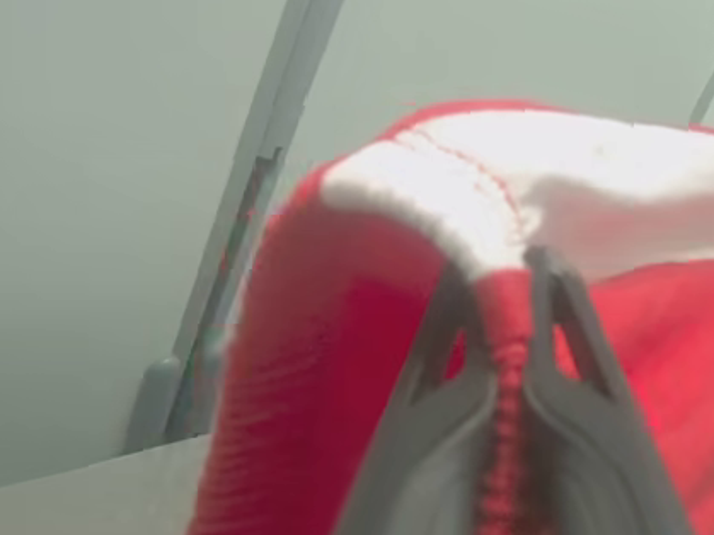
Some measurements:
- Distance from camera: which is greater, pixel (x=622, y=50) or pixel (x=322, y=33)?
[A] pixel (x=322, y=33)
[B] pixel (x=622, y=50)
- B
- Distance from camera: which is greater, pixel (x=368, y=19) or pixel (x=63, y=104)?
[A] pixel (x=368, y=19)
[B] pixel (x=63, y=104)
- A
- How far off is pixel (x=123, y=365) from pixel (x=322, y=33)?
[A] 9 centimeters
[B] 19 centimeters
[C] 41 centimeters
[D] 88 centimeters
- C
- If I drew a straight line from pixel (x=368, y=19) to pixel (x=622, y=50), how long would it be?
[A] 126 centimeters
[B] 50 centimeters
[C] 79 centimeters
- B
